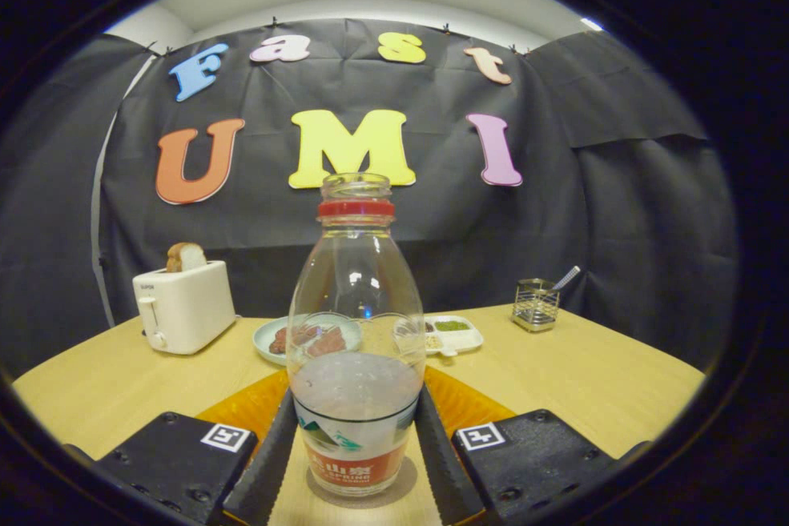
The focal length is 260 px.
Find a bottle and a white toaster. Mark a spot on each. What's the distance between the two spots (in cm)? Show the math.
Bottle: at (356, 325), depth ≈ 9.2 cm
White toaster: at (185, 303), depth ≈ 35.7 cm
Gap in the image plane ≈ 27.8 cm
Depth gap = 35.7 − 9.2 = 26.5 cm
Distance = √(gap in the image plane² + depth gap²) = √(27.8² + 26.5²) = 38.4 cm
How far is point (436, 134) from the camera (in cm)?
69.8
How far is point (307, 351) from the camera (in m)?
0.094
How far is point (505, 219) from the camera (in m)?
0.720
